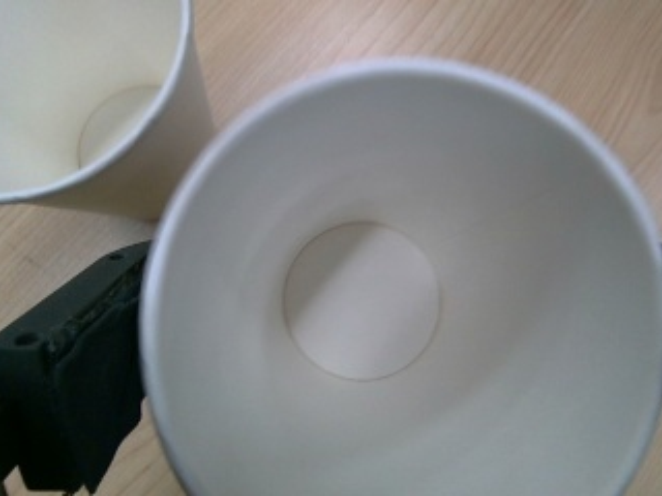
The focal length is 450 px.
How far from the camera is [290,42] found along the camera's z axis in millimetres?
191

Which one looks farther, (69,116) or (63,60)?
(69,116)

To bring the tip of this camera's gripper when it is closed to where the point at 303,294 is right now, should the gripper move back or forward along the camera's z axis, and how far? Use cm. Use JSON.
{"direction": "forward", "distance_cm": 6.4}

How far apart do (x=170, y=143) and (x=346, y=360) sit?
0.10 metres

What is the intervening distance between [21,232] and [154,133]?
0.381ft

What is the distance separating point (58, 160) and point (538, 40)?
0.20 m

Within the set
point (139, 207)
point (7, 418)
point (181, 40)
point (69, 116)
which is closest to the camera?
point (7, 418)

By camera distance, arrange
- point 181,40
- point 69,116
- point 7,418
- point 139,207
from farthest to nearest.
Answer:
point 69,116 > point 139,207 > point 181,40 > point 7,418

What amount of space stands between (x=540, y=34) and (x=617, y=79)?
41 millimetres

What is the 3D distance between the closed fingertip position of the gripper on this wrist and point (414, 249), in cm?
6.6

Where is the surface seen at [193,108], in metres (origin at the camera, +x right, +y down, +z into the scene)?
(-0.034, -0.035, 0.114)

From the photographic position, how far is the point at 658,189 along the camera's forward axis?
0.19 m

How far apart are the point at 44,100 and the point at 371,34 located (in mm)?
127

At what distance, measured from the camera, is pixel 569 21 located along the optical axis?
198mm

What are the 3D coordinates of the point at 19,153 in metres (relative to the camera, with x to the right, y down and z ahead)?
(-0.096, -0.029, 0.142)

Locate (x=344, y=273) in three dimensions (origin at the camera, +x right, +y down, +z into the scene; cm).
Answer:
(0.5, 1.0, 17.6)

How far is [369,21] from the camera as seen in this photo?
19.3cm

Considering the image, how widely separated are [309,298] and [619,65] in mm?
175

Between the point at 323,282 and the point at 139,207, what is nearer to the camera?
the point at 139,207

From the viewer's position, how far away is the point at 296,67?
0.623ft

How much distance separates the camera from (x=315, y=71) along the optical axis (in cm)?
19.0

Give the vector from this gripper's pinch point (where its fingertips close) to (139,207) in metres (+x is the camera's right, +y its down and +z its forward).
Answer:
(-0.073, -0.014, 0.029)

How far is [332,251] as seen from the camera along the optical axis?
17.7cm

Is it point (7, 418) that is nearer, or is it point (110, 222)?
point (7, 418)

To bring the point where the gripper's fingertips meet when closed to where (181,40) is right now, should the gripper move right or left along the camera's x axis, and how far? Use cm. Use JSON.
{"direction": "left", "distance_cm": 4.6}

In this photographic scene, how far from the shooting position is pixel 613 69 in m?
0.20

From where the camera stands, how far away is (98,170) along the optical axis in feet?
0.30
